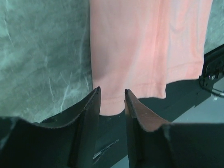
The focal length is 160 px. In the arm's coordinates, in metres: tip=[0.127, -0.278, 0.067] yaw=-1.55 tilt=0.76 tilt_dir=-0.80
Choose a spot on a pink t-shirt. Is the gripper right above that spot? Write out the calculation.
Pink t-shirt: pixel (147, 27)
Spot straight below the gripper: (87, 72)
Error right in the picture ≈ 0.089 m
Error up in the picture ≈ 0.048 m
Picture right, in the arm's axes = (cos(yaw), sin(yaw)) = (cos(-1.55), sin(-1.55)) = (0.021, -1.000)
Picture up, in the arm's axes = (-sin(yaw), cos(yaw)) = (1.000, 0.021)
Move = error right × picture right + error up × picture up = 0.089 × (0.021, -1.000) + 0.048 × (1.000, 0.021) = (0.050, -0.088) m
Goal = tip + move = (0.127, -0.278) + (0.050, -0.088) = (0.177, -0.366) m
Distance to move = √(0.050² + (-0.088)²) = 0.101 m
Lined up (within 0.02 m)? 0.101 ≥ 0.02, so no
